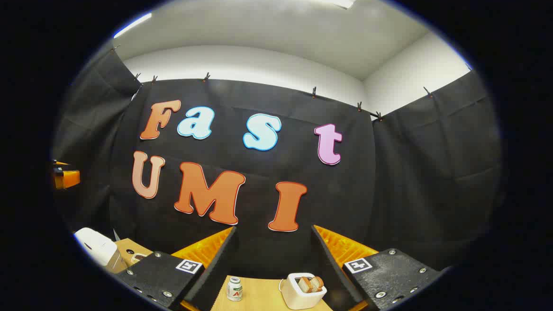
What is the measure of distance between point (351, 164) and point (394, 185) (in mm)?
328

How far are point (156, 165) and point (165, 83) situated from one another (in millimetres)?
795

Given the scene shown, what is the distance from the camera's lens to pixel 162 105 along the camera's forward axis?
2.656 ft

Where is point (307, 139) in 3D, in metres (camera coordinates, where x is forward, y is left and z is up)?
(0.883, -0.185, 0.105)

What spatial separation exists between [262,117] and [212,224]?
28.80 inches

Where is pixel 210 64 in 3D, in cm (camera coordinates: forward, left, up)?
(141.0, 80.0, 128.0)

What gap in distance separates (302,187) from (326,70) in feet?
7.14

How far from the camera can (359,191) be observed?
81.6cm

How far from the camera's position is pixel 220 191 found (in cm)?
70.9

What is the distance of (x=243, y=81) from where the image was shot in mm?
958

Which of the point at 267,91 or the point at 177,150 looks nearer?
the point at 177,150

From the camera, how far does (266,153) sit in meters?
0.81

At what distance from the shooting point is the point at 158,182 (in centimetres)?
68.0

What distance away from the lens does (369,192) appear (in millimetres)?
817

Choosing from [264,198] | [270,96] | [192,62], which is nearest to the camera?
[264,198]

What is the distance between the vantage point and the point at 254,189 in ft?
2.43

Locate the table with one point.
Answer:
[263, 309]

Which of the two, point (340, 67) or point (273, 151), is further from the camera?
point (340, 67)
